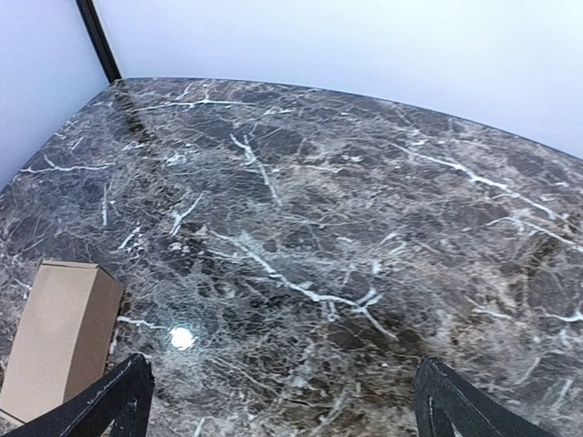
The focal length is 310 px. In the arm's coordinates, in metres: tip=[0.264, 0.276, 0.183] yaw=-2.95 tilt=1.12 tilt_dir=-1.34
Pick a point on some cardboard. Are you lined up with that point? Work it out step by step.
Cardboard: at (66, 327)
Spot straight below the gripper: (301, 409)
Offset right in the image ~ -0.218 m
Offset up in the image ~ 0.048 m
Image right, in the arm's axes = (cos(yaw), sin(yaw)) = (cos(-2.95), sin(-2.95)) = (-0.982, -0.190)
Image up, in the arm's axes = (-sin(yaw), cos(yaw)) = (0.190, -0.982)
Move = offset right * image right + offset up * image up = -0.218 * (-0.982, -0.190) + 0.048 * (0.190, -0.982) = (0.223, -0.006) m
Target = tip + move = (0.264, 0.276) + (0.223, -0.006) = (0.487, 0.270) m
Distance to move = sqrt(0.223**2 + (-0.006)**2) = 0.223 m
Lined up (within 0.02 m)? 0.223 >= 0.02, so no
